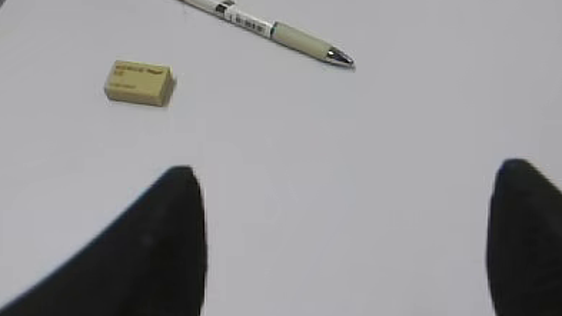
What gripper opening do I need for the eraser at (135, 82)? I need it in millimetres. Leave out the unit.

23

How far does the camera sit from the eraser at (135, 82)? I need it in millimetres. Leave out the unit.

397

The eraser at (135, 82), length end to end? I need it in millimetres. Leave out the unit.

35

